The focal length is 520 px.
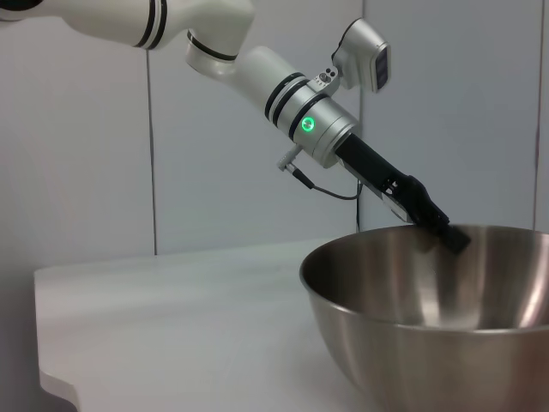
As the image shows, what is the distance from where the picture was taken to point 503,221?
73.8 cm

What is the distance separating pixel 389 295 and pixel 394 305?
0.010m

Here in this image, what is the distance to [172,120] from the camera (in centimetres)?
85.9

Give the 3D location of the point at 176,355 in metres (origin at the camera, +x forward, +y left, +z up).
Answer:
(0.475, 0.095, -0.135)

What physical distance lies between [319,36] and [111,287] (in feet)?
1.901

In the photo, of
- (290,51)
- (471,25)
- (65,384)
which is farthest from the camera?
(290,51)

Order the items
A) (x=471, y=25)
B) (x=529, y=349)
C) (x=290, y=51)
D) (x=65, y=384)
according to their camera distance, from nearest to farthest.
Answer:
1. (x=529, y=349)
2. (x=65, y=384)
3. (x=471, y=25)
4. (x=290, y=51)

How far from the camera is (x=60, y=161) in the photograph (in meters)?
0.792

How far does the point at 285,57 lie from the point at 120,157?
0.339 meters

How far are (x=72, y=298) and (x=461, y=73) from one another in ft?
2.060

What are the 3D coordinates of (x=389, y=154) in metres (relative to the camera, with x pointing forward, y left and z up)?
(0.945, -0.199, 0.097)

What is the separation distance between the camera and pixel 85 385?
420 mm

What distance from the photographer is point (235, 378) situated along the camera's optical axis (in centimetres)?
43.0

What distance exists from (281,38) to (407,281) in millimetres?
573

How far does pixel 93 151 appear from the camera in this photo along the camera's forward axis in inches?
31.92

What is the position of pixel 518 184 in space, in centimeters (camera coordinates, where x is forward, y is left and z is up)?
(71.1, -32.3, 3.0)

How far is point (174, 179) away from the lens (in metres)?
0.873

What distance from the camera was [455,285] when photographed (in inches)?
19.48

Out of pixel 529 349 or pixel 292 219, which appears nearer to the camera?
pixel 529 349

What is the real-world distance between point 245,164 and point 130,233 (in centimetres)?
23.0

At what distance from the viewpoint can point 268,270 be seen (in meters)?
0.781

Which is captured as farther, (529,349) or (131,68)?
(131,68)

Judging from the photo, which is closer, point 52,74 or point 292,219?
point 52,74
